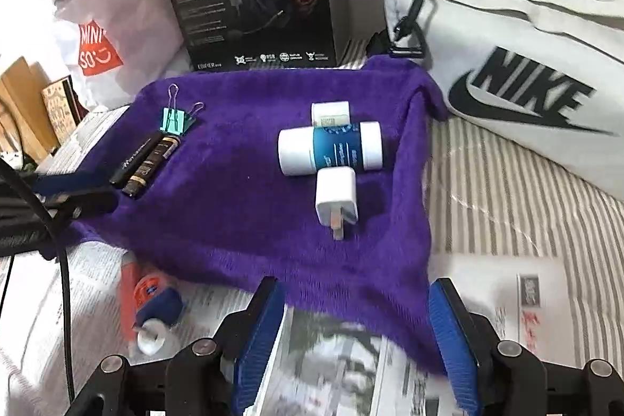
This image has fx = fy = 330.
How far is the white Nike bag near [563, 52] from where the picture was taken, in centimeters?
18.1 cm

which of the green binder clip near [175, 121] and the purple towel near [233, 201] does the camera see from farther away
the green binder clip

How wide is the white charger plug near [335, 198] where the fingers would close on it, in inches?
1.0 in

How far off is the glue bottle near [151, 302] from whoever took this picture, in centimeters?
17.3 cm

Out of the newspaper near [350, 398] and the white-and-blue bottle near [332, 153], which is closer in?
the newspaper

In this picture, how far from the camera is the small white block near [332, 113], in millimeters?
263 mm

